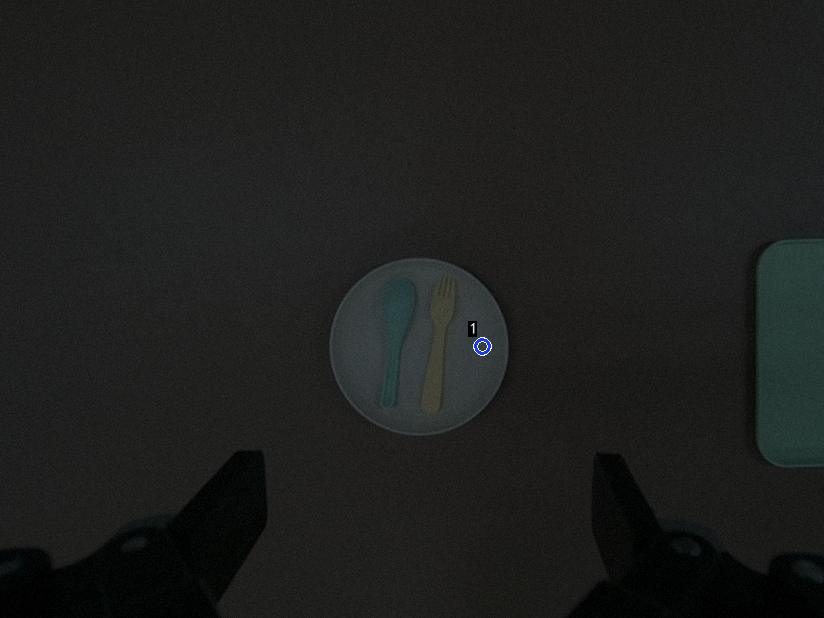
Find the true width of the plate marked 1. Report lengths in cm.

20.3 cm, roughly.

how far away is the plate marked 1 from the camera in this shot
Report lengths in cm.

64.1 cm, roughly.

